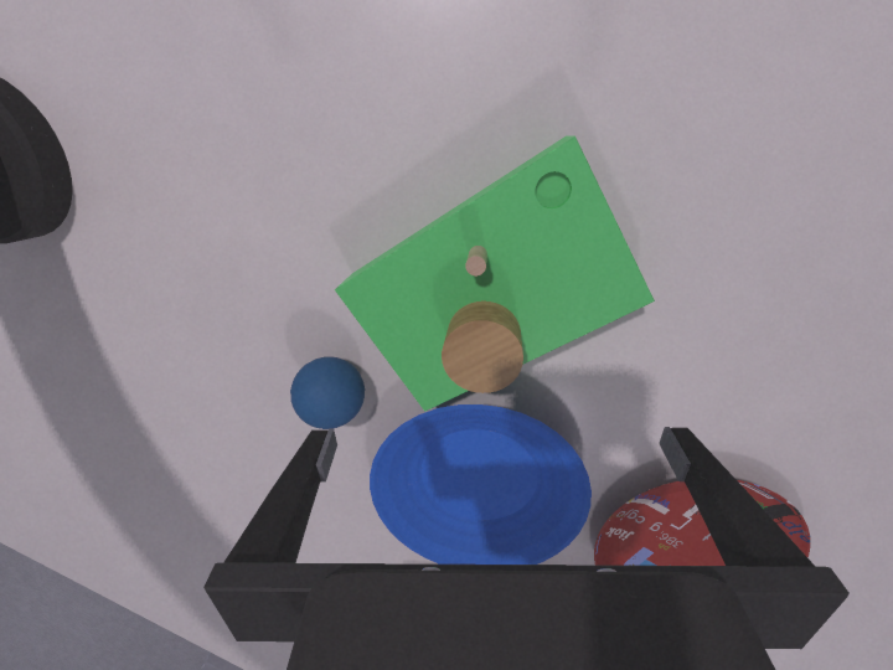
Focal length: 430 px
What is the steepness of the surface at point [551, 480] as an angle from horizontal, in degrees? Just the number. 31
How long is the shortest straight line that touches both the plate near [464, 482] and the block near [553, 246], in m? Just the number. 0.005
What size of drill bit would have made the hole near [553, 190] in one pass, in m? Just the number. 0.016
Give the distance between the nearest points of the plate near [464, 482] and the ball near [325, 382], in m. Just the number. 0.024
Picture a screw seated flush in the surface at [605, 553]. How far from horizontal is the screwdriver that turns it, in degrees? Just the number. 61
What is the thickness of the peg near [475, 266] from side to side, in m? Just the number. 0.009
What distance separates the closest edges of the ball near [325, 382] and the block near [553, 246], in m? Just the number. 0.027
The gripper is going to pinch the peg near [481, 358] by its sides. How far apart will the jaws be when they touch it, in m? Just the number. 0.038
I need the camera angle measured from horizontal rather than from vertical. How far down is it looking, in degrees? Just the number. 65
